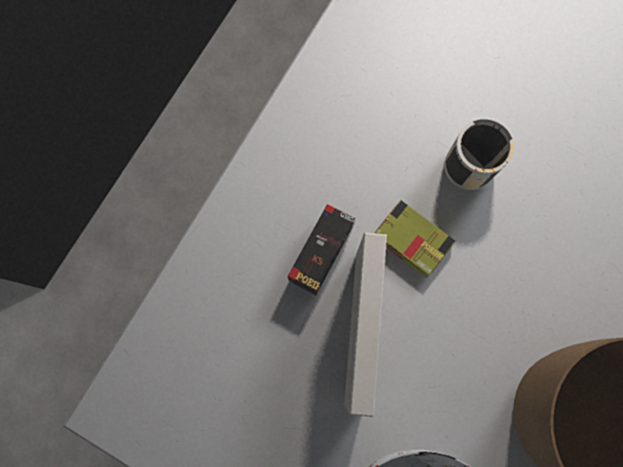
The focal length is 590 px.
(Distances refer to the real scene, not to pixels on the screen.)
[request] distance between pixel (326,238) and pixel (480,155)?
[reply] 5 in
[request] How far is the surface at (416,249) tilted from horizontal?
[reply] 0°
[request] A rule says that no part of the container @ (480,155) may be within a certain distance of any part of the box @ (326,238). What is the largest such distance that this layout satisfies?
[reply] 3 in
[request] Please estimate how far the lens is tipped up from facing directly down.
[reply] 12°
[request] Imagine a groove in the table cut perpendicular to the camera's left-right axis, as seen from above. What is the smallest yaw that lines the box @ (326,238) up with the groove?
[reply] 31°
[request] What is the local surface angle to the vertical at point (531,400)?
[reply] 3°
